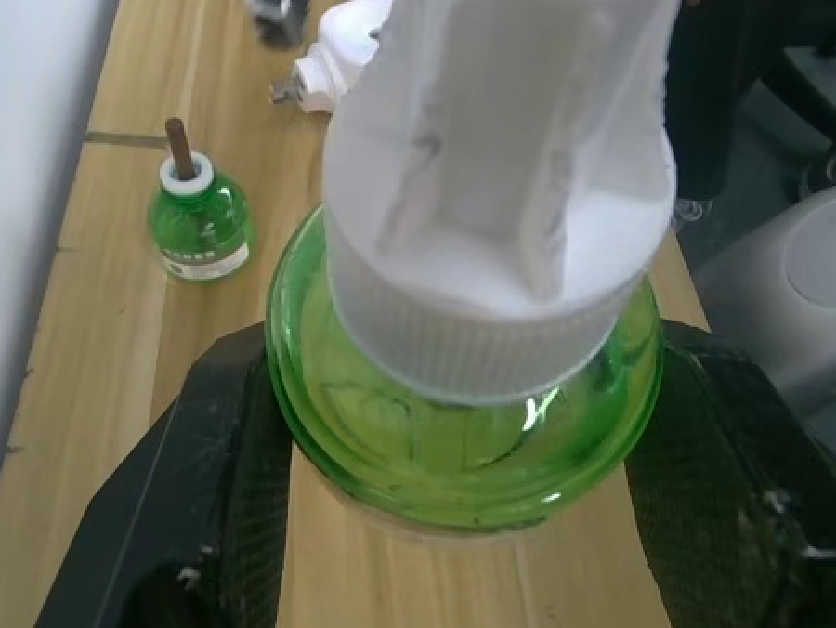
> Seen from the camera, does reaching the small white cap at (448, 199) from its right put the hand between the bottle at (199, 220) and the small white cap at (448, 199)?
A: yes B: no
B: no
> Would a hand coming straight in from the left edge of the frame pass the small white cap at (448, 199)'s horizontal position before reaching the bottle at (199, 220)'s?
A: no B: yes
A: no
